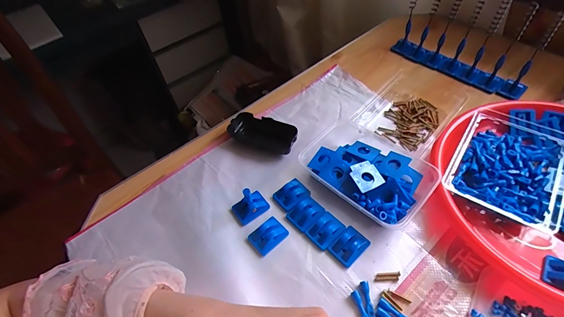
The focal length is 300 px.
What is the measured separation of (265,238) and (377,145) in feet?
0.750

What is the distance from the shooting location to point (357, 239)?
372 mm

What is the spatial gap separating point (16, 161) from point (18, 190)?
0.087 meters

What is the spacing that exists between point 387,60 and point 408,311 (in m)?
0.474

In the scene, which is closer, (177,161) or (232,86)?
(177,161)

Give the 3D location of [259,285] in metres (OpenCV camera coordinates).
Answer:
(-0.027, 0.149, 0.353)

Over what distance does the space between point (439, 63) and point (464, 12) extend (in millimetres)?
95

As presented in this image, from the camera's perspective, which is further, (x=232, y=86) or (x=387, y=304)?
(x=232, y=86)

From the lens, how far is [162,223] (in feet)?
1.361

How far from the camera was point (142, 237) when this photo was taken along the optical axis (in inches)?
15.94

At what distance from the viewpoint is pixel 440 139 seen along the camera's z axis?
1.431ft

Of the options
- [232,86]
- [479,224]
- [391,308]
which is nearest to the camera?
[391,308]

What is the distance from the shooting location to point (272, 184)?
44.2 centimetres

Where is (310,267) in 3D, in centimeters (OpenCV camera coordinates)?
(3.5, 13.1, 36.5)

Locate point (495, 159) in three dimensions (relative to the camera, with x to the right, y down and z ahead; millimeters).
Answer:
(286, 2, 406)

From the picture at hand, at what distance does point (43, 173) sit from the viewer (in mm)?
924

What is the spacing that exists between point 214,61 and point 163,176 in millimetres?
967

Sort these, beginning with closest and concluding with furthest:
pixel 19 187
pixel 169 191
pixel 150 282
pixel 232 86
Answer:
pixel 150 282 → pixel 169 191 → pixel 19 187 → pixel 232 86

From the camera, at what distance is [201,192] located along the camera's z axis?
0.443 m

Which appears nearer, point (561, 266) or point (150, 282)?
point (150, 282)

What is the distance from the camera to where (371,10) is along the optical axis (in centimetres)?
88.4

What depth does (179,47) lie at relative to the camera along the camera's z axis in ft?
3.818

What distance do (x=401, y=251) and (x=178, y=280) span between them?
0.261 metres
